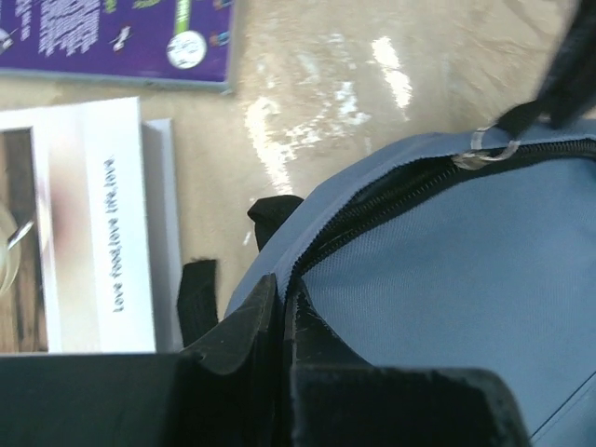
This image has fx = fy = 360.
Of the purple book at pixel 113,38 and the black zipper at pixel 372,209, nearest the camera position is the black zipper.
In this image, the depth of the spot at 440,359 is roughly 18 cm.
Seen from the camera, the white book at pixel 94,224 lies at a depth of 21 cm.
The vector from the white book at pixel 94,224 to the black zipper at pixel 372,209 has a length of 16 cm.
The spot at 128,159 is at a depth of 20 cm.
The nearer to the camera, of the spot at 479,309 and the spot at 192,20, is the spot at 479,309.
